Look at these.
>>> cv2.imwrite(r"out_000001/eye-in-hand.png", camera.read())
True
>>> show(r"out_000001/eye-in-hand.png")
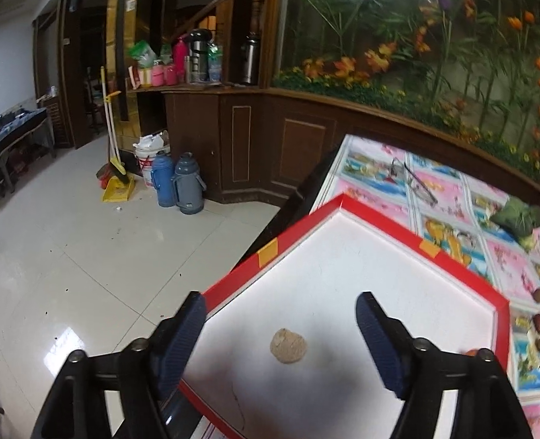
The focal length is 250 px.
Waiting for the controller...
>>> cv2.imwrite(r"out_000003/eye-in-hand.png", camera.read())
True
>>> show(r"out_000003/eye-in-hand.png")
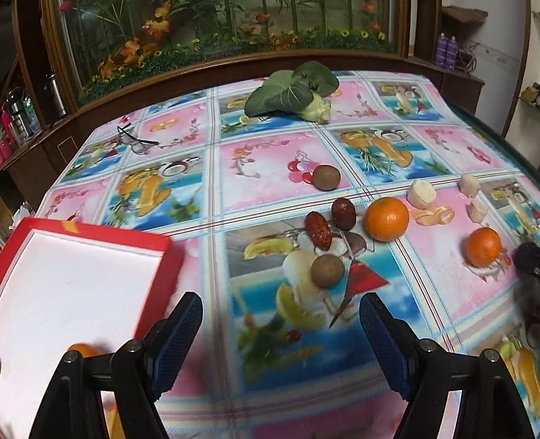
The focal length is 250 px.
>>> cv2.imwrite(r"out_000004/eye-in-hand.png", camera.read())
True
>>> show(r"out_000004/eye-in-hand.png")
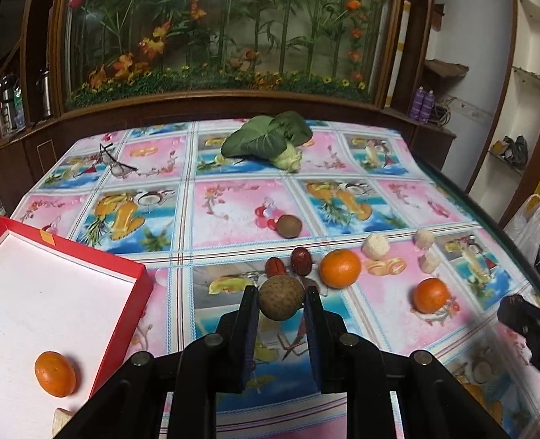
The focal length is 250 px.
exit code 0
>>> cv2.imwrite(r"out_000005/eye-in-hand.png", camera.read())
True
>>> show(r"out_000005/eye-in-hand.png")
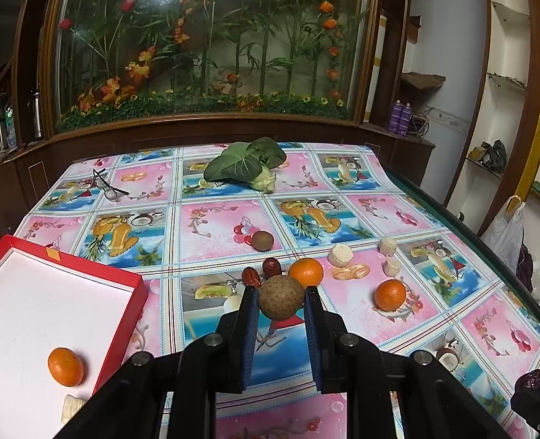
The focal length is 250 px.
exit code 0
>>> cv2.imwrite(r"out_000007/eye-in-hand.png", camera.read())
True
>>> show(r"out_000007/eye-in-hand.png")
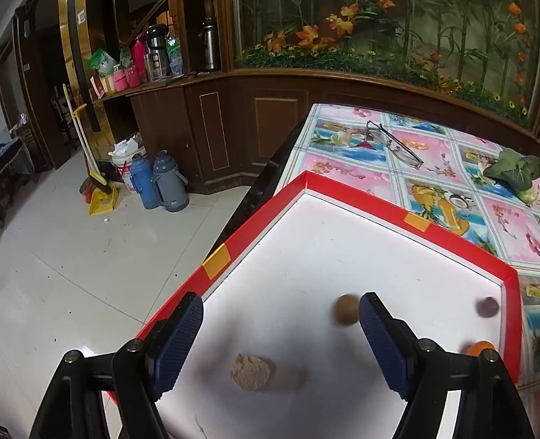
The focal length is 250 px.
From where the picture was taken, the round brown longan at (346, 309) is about 160 mm away.
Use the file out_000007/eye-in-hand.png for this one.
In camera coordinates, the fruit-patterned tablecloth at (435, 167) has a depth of 319 mm.
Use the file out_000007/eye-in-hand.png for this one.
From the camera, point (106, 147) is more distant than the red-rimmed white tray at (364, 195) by 1303 mm.
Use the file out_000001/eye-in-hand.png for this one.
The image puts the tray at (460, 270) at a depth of 205 mm.
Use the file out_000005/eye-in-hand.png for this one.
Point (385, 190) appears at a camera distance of 472 mm.
